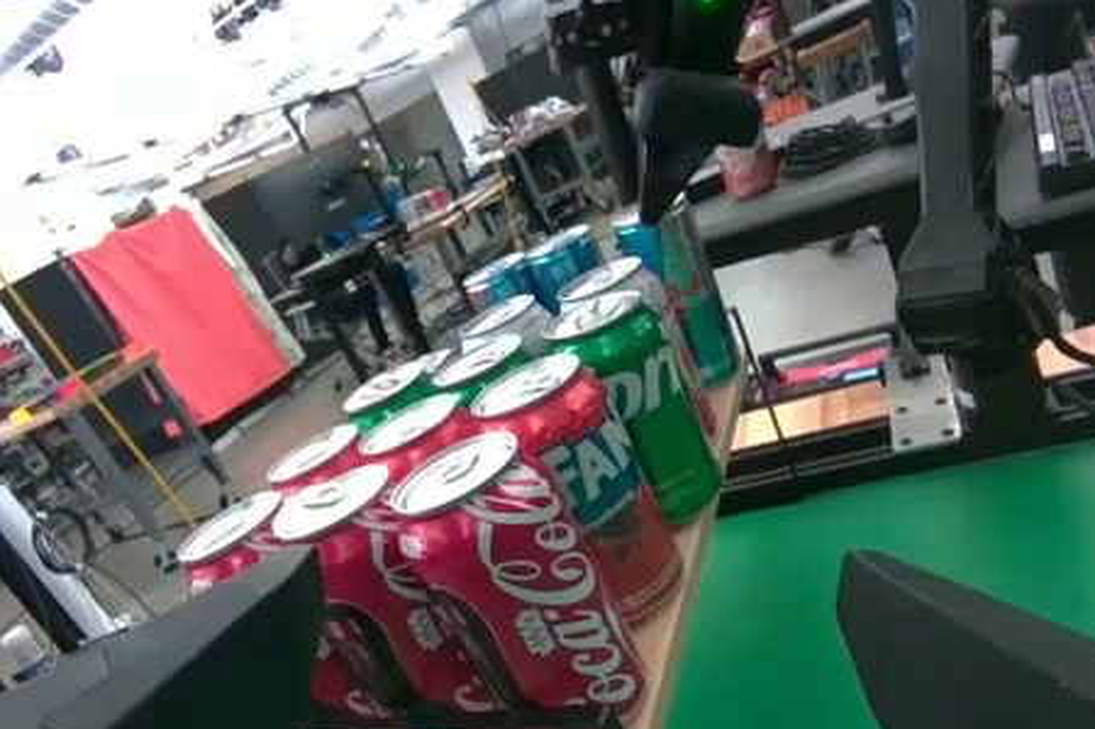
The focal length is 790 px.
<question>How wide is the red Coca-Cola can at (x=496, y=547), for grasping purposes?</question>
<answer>58 mm</answer>
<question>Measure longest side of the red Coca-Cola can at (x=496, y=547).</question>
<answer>109 mm</answer>
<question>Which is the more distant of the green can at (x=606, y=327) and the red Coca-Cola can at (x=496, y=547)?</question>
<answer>The green can</answer>
